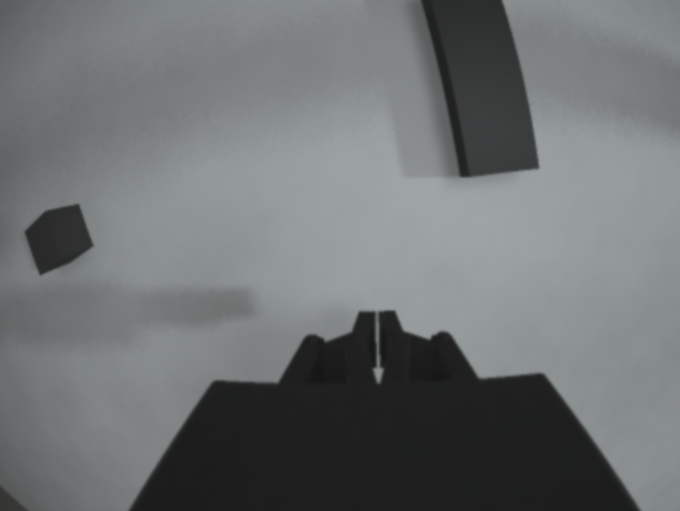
The spot at pixel (147, 238) vs the block at pixel (479, 76), which is nearer the lens?
That would be the block at pixel (479, 76).
camera to the spot at pixel (492, 109) distance pls
Report lengths in centimetres.
Around 14.8cm.
what is distance between the spot at pixel (147, 238) and the block at pixel (479, 76)
Report lengths in centimetres.
They're about 21.4cm apart.
Estimate the distance from the camera to the spot at pixel (660, 60). Report lengths in centimetres.
The depth is 13.9cm.
